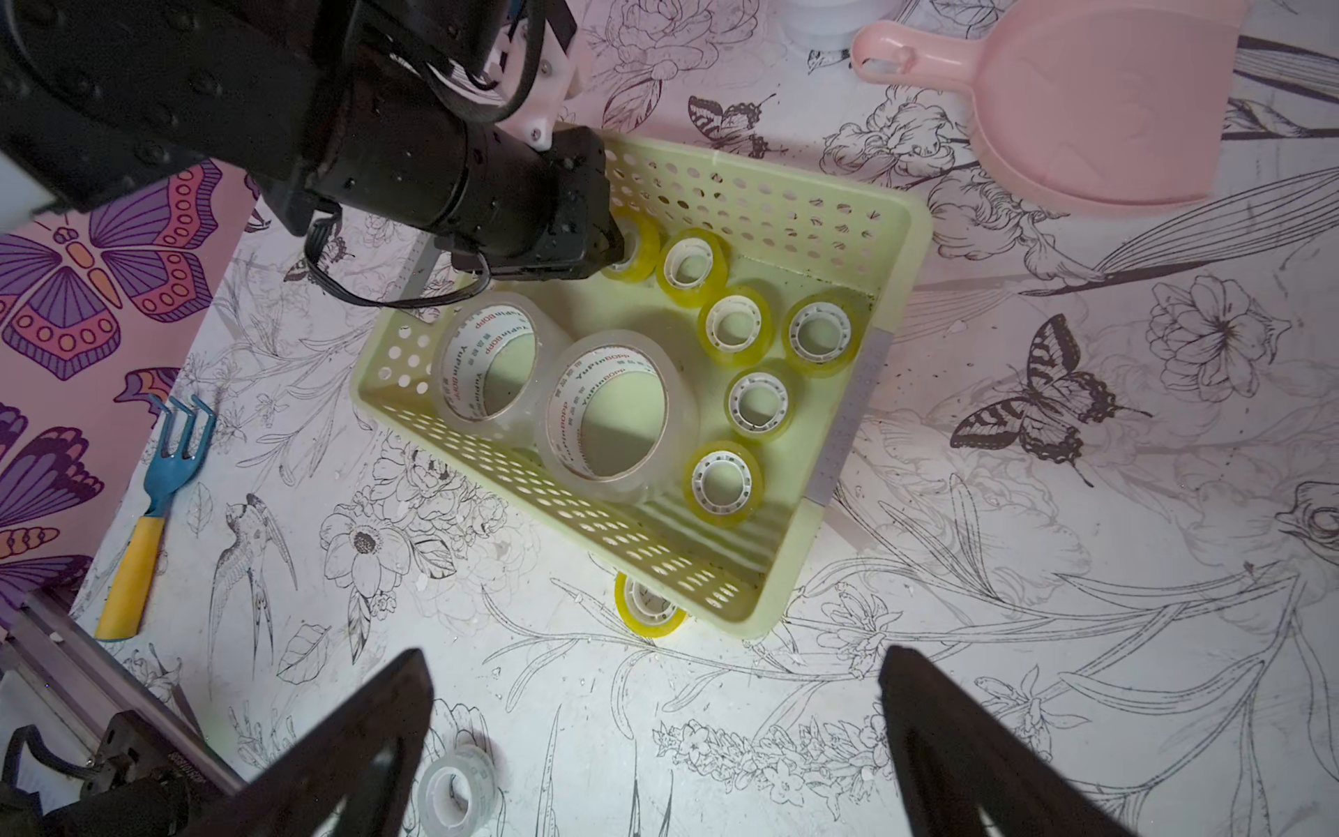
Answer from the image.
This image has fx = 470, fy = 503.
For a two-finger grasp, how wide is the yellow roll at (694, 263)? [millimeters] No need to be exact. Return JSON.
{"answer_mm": 51}
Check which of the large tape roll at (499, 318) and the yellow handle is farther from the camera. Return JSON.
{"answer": "yellow handle"}
